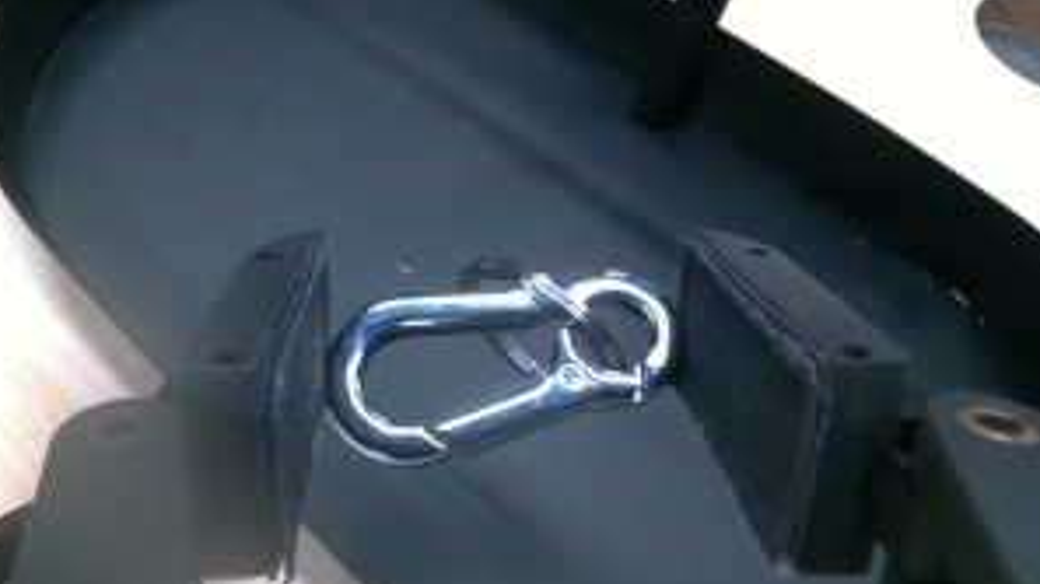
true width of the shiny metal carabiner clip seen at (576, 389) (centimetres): 1.7
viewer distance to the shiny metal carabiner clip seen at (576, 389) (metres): 0.089
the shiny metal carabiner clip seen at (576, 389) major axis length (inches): 1.7
